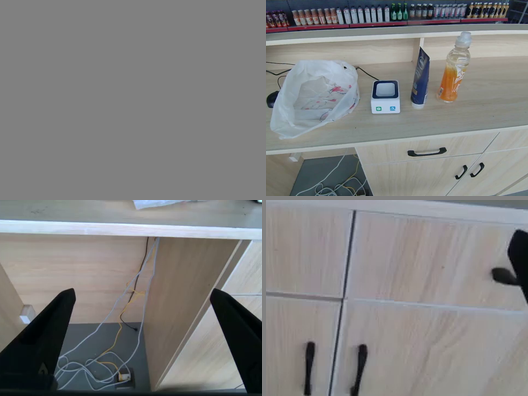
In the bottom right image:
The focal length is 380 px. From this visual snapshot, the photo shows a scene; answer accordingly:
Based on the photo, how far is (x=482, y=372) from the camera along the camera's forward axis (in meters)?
0.67

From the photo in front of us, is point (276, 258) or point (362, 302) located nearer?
point (276, 258)

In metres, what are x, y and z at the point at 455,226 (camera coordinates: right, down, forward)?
(0.061, -0.076, 0.412)

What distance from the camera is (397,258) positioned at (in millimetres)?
436

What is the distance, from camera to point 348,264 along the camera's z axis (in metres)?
0.43

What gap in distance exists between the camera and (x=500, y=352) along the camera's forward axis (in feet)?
2.06

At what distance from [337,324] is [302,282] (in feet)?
0.32

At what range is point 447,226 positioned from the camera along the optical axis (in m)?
0.41

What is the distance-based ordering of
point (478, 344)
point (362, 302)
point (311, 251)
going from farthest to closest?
1. point (478, 344)
2. point (362, 302)
3. point (311, 251)

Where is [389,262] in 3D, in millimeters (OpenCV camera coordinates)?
(-9, -41, 441)

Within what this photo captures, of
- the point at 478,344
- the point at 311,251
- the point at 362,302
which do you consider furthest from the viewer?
the point at 478,344

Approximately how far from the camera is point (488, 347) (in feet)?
2.01

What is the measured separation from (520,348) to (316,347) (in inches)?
12.29

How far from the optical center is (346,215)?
1.247 feet

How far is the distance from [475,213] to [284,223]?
0.648 feet

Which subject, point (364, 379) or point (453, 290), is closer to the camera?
point (453, 290)

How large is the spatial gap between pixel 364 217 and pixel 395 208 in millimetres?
33

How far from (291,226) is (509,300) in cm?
30.2

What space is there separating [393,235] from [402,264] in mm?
48

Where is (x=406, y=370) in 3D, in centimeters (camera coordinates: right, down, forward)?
(1.2, 11.5, 63.6)

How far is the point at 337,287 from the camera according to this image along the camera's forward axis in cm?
46.1

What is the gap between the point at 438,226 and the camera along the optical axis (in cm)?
40.8

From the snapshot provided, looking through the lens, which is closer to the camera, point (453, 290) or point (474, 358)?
point (453, 290)
